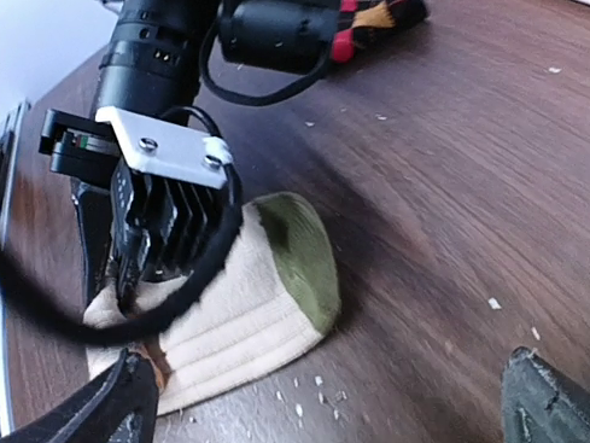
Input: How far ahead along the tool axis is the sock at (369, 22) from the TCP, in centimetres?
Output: 25.1 cm in the pointing direction.
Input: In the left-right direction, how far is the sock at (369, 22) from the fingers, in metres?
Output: About 0.034 m to the right.
